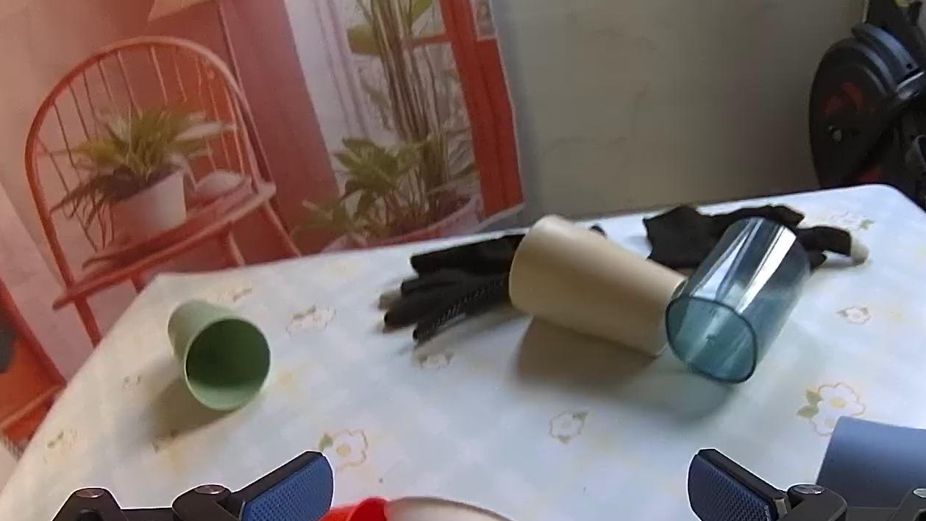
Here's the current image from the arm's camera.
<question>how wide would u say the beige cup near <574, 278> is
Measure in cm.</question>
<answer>The breadth of the beige cup near <574, 278> is about 6.3 centimetres.</answer>
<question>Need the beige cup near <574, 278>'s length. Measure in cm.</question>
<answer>The estimate for the length of the beige cup near <574, 278> is 10.3 centimetres.</answer>
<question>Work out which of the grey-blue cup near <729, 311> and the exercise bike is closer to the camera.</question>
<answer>Comparing the grey-blue cup near <729, 311> and the exercise bike, the smaller distance from the camera belongs to the grey-blue cup.</answer>
